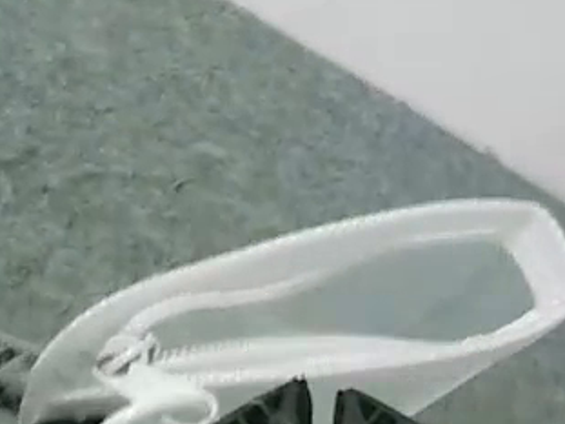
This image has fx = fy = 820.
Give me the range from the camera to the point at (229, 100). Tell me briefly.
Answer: Looks like 499 mm.
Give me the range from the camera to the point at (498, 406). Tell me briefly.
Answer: Looks like 408 mm.
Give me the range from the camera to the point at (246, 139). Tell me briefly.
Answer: Looks like 482 mm.
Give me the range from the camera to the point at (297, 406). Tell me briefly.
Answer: Looks like 127 mm.
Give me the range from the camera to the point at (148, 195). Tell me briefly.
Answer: Looks like 435 mm.
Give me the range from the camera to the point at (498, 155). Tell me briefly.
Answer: Looks like 548 mm.
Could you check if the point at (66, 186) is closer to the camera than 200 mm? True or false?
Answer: False.
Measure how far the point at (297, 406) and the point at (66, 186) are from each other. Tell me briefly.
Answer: Estimated: 320 mm.
